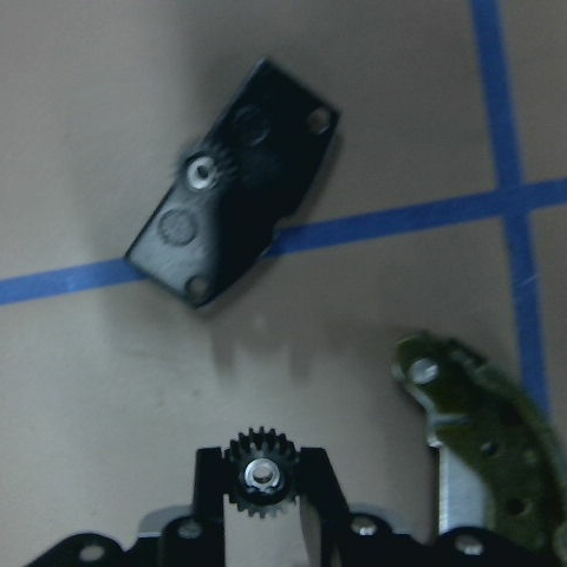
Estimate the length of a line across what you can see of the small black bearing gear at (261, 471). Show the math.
True span ≈ 1.6 cm
Opposite edges: (233, 474), (294, 469)
Span in pixels = √((294 - 233)² + (474 - 469)²) = 61 px
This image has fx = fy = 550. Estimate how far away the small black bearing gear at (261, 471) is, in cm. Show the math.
Distance from the camera = focal length × true span / span in pixels = 550 × 1.6 / 61 = 14.4 cm
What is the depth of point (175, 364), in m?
0.216
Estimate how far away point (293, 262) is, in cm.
20.8
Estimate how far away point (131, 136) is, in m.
0.200
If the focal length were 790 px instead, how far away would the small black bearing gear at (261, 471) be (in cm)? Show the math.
Distance from the camera = focal length × true span / span in pixels = 790 × 1.6 / 61 = 20.7 cm
